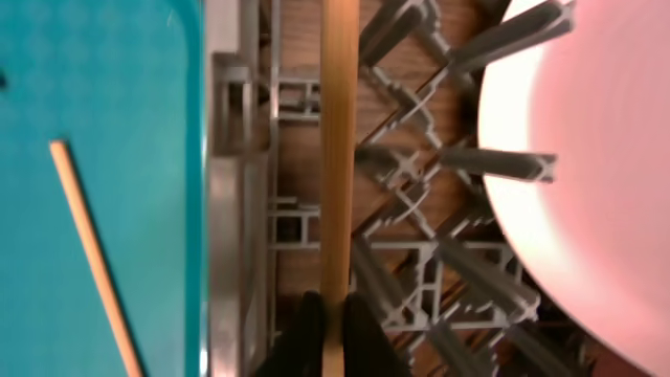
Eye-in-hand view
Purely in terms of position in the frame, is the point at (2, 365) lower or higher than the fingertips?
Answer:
lower
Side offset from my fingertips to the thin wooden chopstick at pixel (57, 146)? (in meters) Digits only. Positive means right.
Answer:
-0.147
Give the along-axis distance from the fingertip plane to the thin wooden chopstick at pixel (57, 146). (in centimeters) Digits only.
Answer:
9.9
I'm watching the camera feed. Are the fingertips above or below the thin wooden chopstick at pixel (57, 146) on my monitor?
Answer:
below
